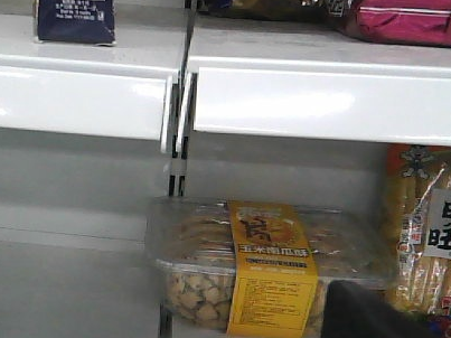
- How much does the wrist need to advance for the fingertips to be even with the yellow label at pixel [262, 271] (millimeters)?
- That'd be 334 mm.
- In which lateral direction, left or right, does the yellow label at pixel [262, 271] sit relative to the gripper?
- Going by the photo, right.
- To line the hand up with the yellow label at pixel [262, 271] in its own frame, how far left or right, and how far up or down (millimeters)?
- It's 100 mm right and 179 mm down in the gripper's frame.
